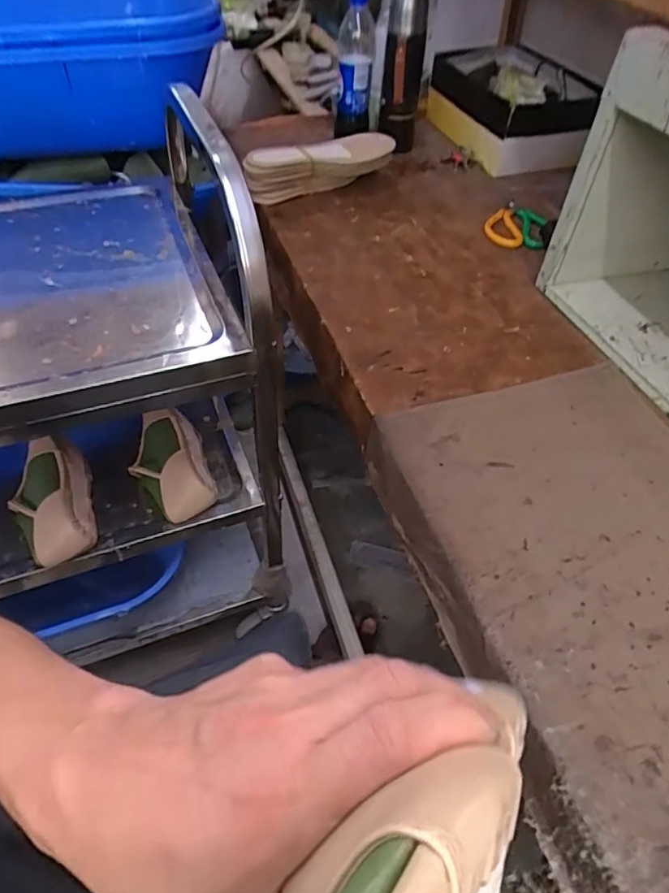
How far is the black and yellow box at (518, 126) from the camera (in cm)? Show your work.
Edges: (427, 110), (596, 110)
Real size ≈ 30.8 cm
Size in pixels = 596 - 427 = 169 px
Focal length ≈ 550 px
Depth = focal length * real size / size in pixels = 550 * 30.8 / 169 = 100.2 cm
